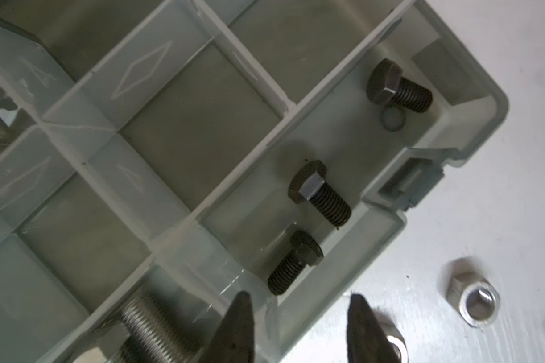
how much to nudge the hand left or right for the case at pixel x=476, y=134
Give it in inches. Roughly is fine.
right by 3
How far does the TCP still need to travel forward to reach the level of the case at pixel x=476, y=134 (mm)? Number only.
58
